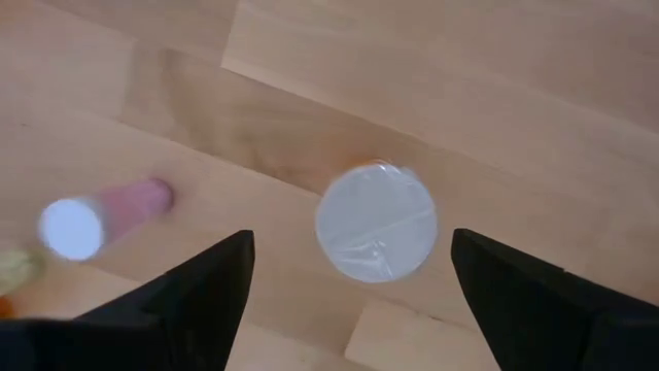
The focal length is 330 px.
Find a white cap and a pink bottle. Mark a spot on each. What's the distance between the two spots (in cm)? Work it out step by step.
White cap: pixel (376, 215), depth ≈ 12.3 cm
Pink bottle: pixel (85, 222), depth ≈ 13.4 cm
Gap in the image plane ≈ 11.6 cm
Depth gap = 13.4 − 12.3 = 1.1 cm
Distance = √(gap in the image plane² + depth gap²) = √(11.6² + 1.1²) = 11.7 cm
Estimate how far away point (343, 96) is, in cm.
17.9
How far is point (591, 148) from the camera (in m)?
0.178
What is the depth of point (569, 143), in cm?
17.8
